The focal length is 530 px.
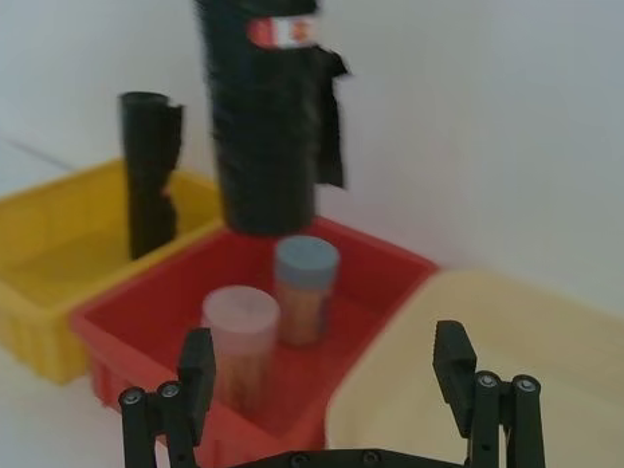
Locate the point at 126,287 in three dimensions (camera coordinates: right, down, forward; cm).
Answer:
(-13.3, 3.8, 37.6)

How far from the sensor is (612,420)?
414 mm

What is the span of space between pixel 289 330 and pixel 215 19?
0.29 metres

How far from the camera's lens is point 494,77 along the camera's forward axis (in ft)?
1.30

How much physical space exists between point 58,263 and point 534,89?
445 millimetres

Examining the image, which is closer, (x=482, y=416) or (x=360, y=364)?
(x=482, y=416)

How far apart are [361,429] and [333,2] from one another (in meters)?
0.33

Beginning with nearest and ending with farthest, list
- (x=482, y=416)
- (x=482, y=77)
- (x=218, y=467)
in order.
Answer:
(x=482, y=416)
(x=218, y=467)
(x=482, y=77)

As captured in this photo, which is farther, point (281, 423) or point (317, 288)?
point (317, 288)

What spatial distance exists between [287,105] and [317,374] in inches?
10.47

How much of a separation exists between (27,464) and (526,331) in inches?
14.83

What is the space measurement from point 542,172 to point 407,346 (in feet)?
0.55

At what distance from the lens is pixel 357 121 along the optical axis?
1.522ft

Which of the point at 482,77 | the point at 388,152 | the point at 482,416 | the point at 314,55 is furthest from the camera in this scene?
the point at 388,152

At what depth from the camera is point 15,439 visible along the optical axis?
1.117 ft

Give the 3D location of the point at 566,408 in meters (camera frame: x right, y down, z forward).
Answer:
(0.201, 0.138, 0.422)

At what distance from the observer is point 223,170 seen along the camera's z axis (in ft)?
0.76

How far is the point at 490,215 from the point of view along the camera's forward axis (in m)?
0.43

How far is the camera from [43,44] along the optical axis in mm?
643

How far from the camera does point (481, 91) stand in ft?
1.32

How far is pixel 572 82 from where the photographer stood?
0.37 metres

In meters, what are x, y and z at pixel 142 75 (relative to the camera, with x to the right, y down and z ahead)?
(-0.186, -0.174, 0.574)

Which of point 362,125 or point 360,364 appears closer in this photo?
point 360,364
